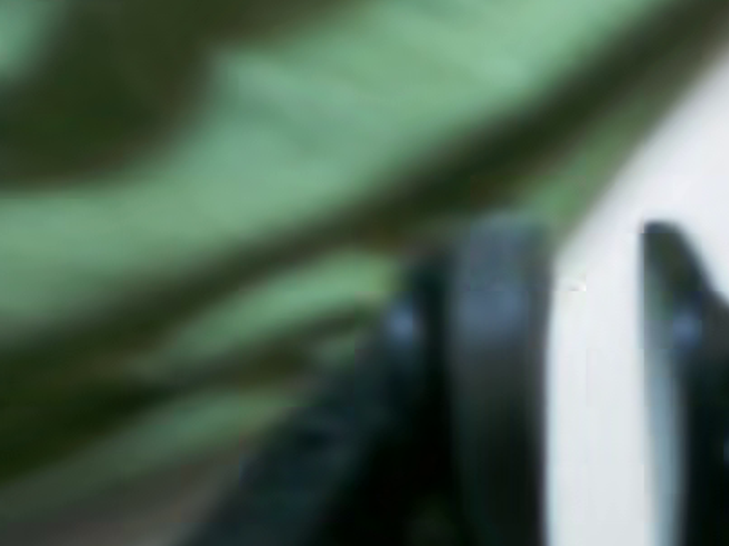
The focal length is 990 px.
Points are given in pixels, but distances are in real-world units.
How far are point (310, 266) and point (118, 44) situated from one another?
6.4 cm

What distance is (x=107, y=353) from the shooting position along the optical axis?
0.238 meters

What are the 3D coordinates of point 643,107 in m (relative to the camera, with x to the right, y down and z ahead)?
(0.065, -0.039, 0.227)

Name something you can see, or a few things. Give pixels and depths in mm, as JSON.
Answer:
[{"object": "t-shirt", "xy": [118, 18], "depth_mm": 241}]

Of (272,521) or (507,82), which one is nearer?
(272,521)

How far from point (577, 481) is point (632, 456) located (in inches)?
0.52

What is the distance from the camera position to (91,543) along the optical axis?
0.241 m

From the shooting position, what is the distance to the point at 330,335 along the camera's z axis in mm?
232

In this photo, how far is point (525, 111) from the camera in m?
0.228

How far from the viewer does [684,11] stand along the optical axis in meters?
0.228

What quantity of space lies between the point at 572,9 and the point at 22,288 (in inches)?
5.36

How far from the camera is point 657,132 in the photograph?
22.4cm

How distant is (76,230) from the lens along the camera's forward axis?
0.789 ft

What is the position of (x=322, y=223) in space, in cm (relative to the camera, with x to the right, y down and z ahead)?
(-0.8, -1.1, 23.3)

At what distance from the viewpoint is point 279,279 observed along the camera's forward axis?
0.773ft

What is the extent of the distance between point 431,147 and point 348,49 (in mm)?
34
